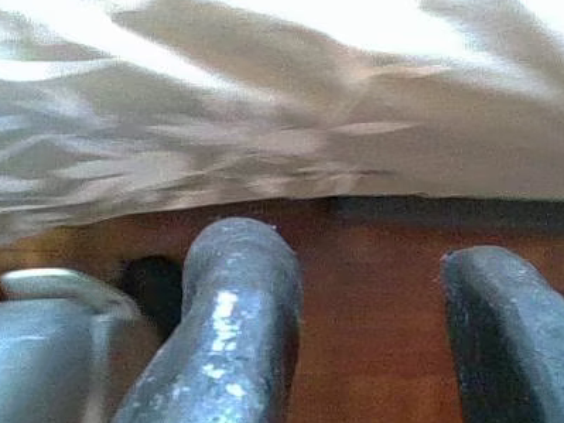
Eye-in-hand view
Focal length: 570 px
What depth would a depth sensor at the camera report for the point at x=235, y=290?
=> 7 cm
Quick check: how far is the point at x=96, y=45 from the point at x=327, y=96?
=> 11 cm
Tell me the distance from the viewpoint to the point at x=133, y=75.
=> 27 cm
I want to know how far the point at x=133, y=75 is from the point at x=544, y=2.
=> 19 cm
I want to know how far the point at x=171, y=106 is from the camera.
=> 29 cm
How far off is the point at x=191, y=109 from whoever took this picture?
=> 29 cm
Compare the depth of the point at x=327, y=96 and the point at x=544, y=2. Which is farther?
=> the point at x=327, y=96
